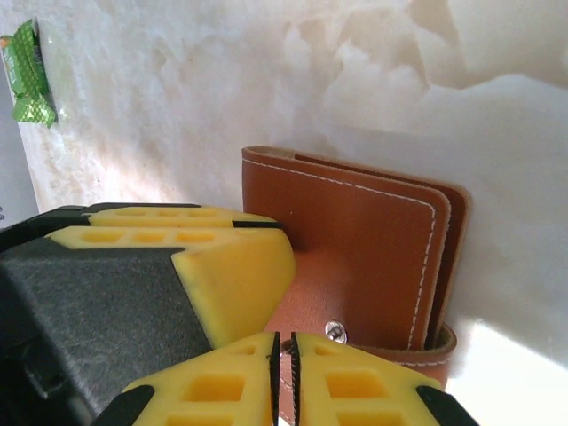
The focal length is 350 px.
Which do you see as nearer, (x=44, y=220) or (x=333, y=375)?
(x=333, y=375)

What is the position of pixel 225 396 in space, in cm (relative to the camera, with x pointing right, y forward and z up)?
(-1.2, 7.1, -3.7)

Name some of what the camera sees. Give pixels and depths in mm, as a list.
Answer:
- snap stud (334, 330): 113 mm

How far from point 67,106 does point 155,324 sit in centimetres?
27.8

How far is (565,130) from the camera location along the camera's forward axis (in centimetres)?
7.2

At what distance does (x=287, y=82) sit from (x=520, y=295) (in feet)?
0.31

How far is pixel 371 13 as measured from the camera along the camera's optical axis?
9.3 centimetres

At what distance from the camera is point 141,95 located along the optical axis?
7.61 inches

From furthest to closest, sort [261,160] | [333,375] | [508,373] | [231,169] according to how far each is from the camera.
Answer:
[231,169]
[261,160]
[508,373]
[333,375]

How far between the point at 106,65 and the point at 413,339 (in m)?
0.23

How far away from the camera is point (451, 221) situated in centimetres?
8.9

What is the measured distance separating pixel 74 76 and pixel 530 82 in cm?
28.9

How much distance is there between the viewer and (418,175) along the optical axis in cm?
9.6

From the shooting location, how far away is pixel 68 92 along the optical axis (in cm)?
27.5

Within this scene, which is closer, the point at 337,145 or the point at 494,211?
the point at 494,211

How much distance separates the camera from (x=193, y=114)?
0.16 metres

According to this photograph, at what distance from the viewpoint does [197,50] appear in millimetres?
149

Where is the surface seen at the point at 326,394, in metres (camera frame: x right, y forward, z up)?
(0.007, 0.061, -0.031)
